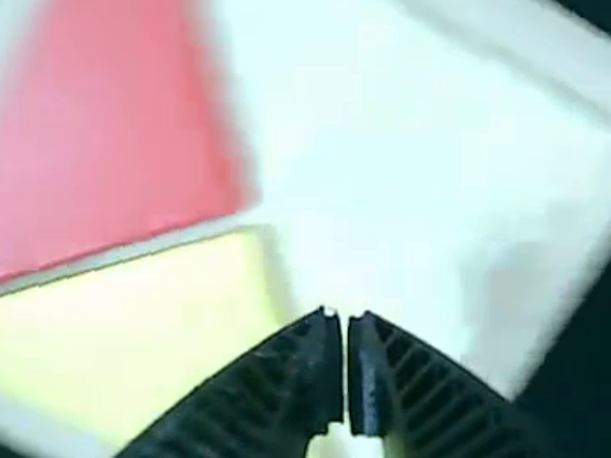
**How far does the camera sit from the spot at pixel x=603, y=207?**
Roughly 148 mm.

**Estimate the camera's range to the spot at pixel x=322, y=186.**
It's about 156 mm away.

**How far do you reckon the spot at pixel x=550, y=220 is from the spot at pixel x=322, y=186?**
About 45 mm apart.

